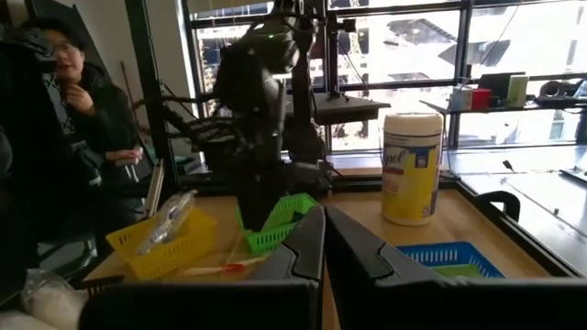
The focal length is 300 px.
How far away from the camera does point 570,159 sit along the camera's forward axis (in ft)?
9.747

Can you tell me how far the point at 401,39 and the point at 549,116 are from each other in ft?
5.933

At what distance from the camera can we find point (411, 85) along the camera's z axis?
3448mm

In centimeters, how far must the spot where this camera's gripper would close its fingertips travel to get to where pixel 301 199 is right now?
50.2

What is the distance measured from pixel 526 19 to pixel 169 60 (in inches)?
152.84

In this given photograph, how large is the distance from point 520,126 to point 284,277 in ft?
13.244

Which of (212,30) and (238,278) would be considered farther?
(212,30)

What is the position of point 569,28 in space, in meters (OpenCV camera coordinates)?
(2.861, -1.444, 3.131)

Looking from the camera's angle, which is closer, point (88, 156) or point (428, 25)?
point (88, 156)

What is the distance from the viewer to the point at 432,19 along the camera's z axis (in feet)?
10.656

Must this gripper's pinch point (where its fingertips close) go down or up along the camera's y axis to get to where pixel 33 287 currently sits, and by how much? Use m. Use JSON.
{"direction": "down", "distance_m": 0.117}

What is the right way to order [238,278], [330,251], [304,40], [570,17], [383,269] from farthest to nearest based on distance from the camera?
1. [570,17]
2. [304,40]
3. [238,278]
4. [330,251]
5. [383,269]

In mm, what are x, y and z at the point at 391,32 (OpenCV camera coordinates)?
(1033, -1488, 3323)

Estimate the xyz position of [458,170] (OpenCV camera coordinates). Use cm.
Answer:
(158.6, 5.0, 295.2)

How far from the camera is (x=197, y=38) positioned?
3.381 m

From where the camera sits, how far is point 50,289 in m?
0.327

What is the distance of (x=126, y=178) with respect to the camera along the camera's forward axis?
2.841 ft

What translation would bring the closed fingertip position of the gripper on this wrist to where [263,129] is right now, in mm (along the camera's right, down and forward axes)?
(-56, -63, 270)

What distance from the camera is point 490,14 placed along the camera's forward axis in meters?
3.167

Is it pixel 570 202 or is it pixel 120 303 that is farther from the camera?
pixel 570 202

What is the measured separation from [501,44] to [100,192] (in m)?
3.935

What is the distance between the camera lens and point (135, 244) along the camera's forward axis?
51.3 cm

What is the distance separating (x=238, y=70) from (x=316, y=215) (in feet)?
0.937

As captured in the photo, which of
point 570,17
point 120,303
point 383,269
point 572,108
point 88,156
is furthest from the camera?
point 570,17

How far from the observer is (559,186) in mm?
2526

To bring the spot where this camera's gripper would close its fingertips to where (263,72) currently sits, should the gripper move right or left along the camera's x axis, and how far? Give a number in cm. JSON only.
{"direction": "left", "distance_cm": 5.2}

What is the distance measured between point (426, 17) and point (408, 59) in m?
0.459
